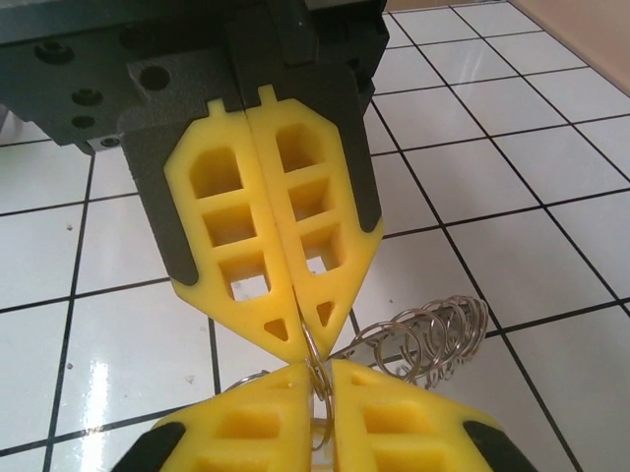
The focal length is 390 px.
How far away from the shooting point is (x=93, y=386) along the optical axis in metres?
0.250

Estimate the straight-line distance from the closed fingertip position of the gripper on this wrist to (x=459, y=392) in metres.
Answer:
0.193

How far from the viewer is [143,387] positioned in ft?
0.820

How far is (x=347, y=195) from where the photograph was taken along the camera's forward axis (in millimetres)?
90

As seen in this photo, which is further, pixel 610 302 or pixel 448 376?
pixel 610 302

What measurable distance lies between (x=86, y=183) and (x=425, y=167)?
0.323 m

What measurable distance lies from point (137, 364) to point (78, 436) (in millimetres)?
50

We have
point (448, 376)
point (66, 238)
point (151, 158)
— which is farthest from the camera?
point (66, 238)

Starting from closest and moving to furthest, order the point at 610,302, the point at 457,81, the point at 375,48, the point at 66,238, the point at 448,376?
the point at 375,48 < the point at 448,376 < the point at 610,302 < the point at 66,238 < the point at 457,81

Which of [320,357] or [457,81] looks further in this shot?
[457,81]

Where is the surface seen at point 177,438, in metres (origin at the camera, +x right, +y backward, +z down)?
(-0.022, -0.060, 0.031)

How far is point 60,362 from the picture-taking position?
0.260 m

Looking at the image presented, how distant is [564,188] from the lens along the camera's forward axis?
364mm

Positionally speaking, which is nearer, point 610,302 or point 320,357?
point 320,357

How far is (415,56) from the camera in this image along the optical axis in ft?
1.659

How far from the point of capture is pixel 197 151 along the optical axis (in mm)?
82

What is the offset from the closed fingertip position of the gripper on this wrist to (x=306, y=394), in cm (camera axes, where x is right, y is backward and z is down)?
(-0.4, 1.9, -0.5)

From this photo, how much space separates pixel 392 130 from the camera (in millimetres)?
412

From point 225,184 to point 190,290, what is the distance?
27 mm

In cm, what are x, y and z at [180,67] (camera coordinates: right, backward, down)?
(-2.8, -8.2, -3.7)

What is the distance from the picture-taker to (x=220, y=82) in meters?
0.083

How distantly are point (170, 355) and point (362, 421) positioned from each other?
230 mm

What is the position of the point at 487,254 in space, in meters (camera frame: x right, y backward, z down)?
(0.142, -0.317, 0.012)

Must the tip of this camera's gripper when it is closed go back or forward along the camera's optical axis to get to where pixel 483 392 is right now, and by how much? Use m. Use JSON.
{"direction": "forward", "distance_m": 0.158}

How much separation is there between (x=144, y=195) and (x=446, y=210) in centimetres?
30.6

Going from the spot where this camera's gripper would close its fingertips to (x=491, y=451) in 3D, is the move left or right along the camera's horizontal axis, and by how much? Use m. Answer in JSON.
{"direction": "right", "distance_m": 0.023}
